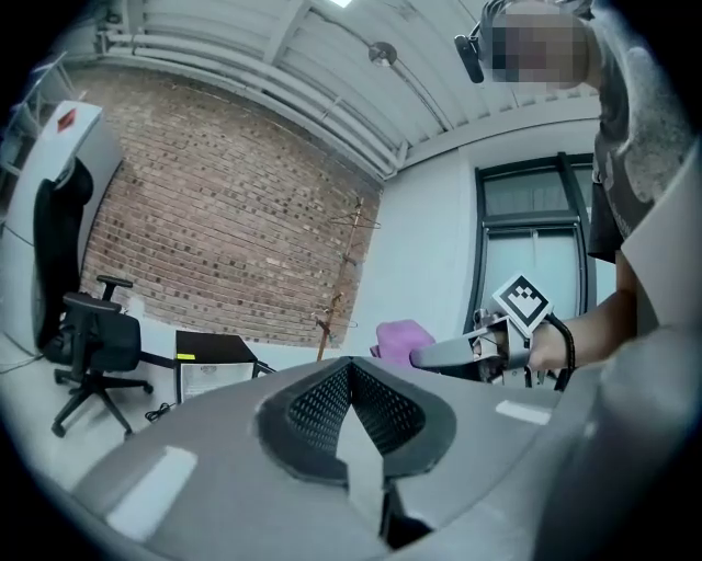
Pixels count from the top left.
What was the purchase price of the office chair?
The photo cannot show that.
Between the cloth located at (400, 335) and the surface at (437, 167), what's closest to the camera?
Going with the cloth located at (400, 335).
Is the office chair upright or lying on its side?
The office chair is upright.
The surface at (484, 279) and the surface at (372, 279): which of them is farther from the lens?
The more distant is the surface at (372, 279).
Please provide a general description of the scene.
The photo shows an indoor room with a brick wall, a white wall and a white ceiling with exposed beams and pipes, seen through a wide-angle lens. A person stands on the right with a hand-held device bearing a black-and-white square marker, near a soft purple item. An office chair and a dark box-like object stand on the left, and gripper fingers are visible in the foreground.
